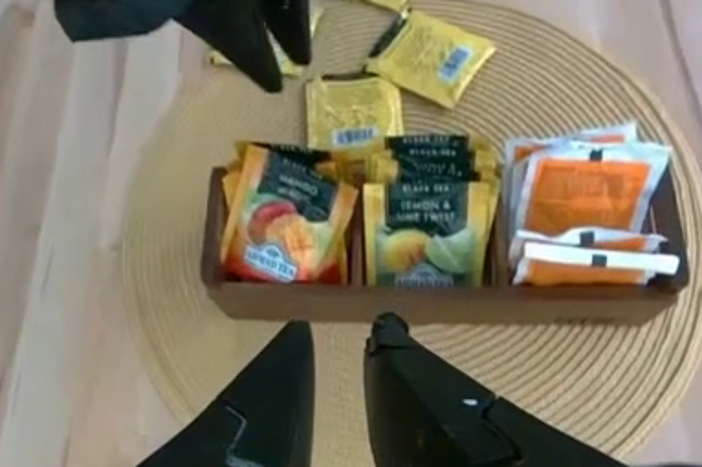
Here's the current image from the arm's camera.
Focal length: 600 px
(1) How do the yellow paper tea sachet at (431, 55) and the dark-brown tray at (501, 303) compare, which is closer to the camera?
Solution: the dark-brown tray
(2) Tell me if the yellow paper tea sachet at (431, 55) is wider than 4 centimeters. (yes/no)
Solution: yes
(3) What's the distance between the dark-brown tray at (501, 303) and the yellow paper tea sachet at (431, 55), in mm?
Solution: 196 millimeters
